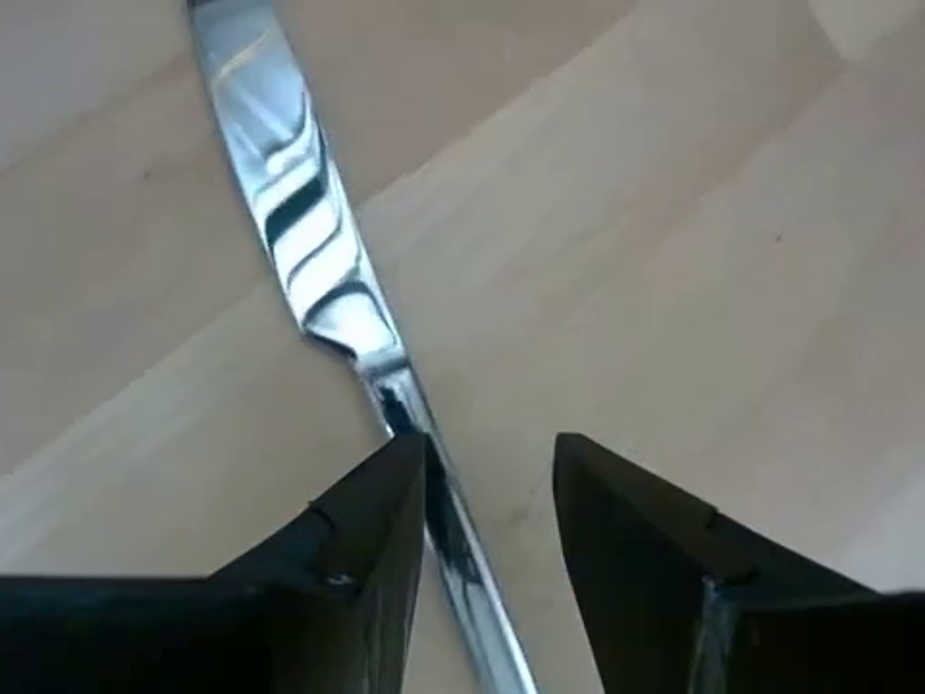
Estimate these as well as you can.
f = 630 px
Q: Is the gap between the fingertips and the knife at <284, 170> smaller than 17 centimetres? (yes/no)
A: Yes.
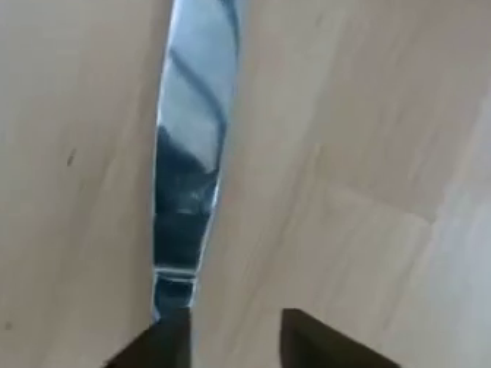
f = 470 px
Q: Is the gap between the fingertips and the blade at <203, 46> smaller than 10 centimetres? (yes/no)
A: Yes.
